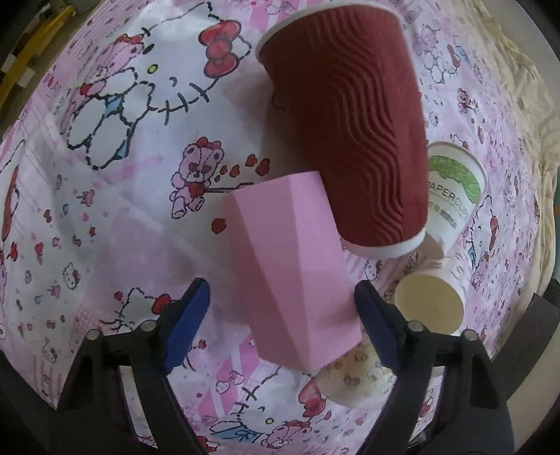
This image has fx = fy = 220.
For the pink hexagonal cup near (290, 267) to reach the cloth near (121, 158), which vertical direction in the image does it need to move? -> up
From the camera's view, does the pink hexagonal cup near (290, 267) sit to the right or to the left of the cloth near (121, 158)? -> right
Would the gripper, opening to 30 millimetres, be wide enough for the pink hexagonal cup near (290, 267)? -> no
